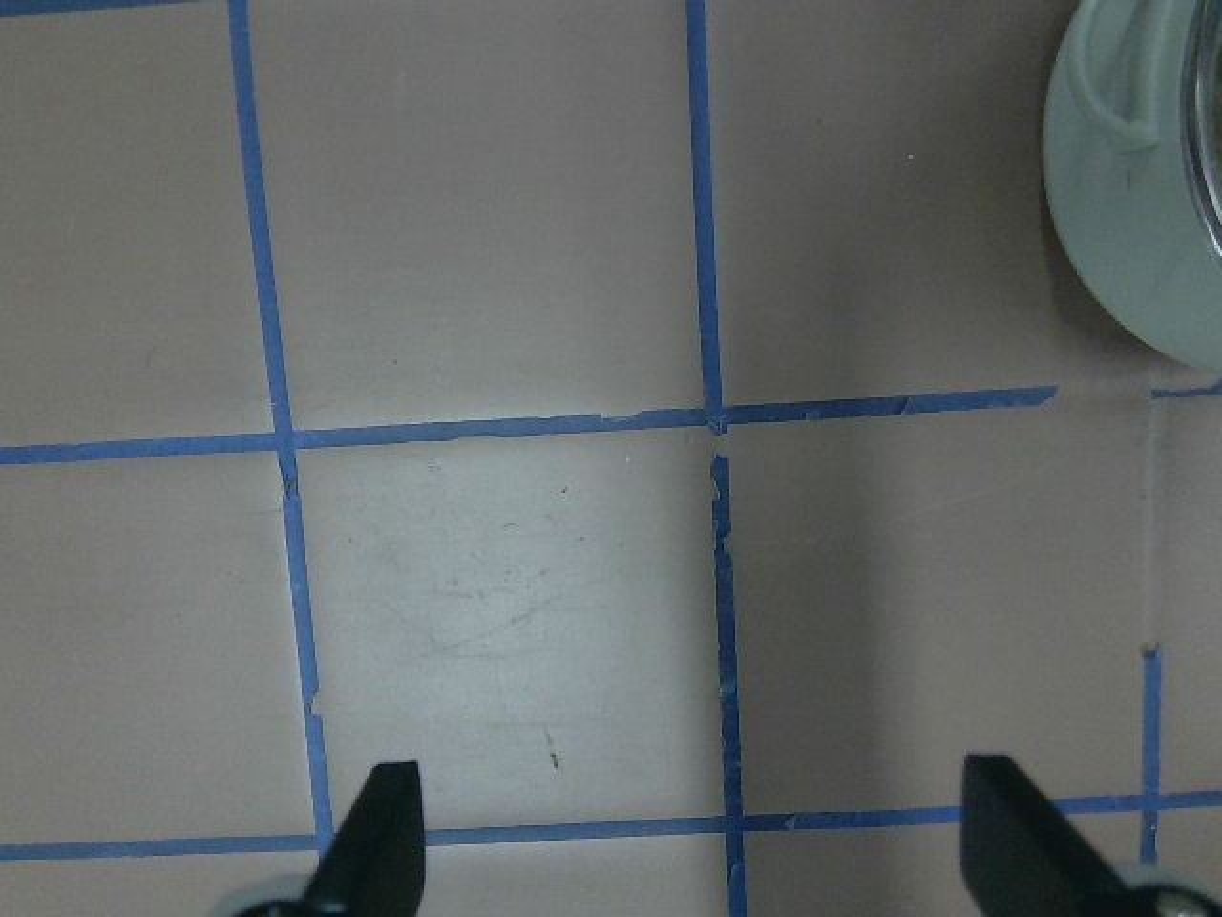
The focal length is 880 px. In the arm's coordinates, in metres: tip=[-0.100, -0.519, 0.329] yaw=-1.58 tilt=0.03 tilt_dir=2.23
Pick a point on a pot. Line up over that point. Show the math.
Pot: at (1125, 230)
Where the gripper would land: (651, 491)
Error right in the image ~ 0.215 m
Error up in the image ~ 0.131 m
Image right, in the arm's axes = (cos(yaw), sin(yaw)) = (cos(-1.58), sin(-1.58)) = (-0.009, -1.000)
Image up, in the arm's axes = (-sin(yaw), cos(yaw)) = (1.000, -0.009)
Move = error right * image right + error up * image up = 0.215 * (-0.009, -1.000) + 0.131 * (1.000, -0.009) = (0.129, -0.216) m
Goal = tip + move = (-0.100, -0.519) + (0.129, -0.216) = (0.029, -0.735) m
Distance to move = sqrt(0.129**2 + (-0.216)**2) = 0.252 m
Lined up already (within 0.02 m)? 0.252 >= 0.02, so no
